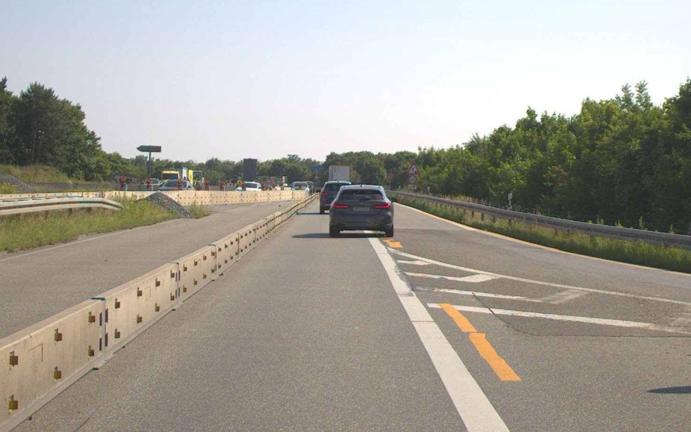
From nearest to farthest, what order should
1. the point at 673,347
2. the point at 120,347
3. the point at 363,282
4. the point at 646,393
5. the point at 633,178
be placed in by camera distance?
the point at 646,393 < the point at 120,347 < the point at 673,347 < the point at 363,282 < the point at 633,178

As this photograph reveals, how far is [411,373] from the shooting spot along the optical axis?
1262 centimetres

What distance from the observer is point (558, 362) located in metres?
13.4

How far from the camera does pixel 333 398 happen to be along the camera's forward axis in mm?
11182

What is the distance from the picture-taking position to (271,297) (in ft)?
68.0

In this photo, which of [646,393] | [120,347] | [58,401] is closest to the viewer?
[58,401]

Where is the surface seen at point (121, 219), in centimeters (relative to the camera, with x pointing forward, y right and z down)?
(4755, -659, 11)

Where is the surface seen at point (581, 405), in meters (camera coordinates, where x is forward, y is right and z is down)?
(10.89, 1.59, 1.27)

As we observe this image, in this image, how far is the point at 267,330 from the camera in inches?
641

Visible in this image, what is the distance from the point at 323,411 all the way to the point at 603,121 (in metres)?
54.9

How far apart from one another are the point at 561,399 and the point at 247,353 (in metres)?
3.73

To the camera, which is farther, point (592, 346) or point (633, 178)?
point (633, 178)

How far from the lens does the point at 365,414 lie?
1043cm

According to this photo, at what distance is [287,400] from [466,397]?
125 centimetres

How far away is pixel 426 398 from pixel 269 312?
24.0ft

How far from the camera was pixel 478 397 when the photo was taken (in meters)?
11.3

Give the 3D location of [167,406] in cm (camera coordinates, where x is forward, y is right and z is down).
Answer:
(1066, -117, 125)

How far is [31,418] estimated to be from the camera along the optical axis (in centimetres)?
991

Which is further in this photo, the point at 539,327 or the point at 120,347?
the point at 539,327

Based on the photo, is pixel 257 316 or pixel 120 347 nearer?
pixel 120 347

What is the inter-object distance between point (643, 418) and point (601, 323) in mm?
7119

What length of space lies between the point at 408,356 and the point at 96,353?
292 centimetres

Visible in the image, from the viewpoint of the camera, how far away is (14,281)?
23.7 metres
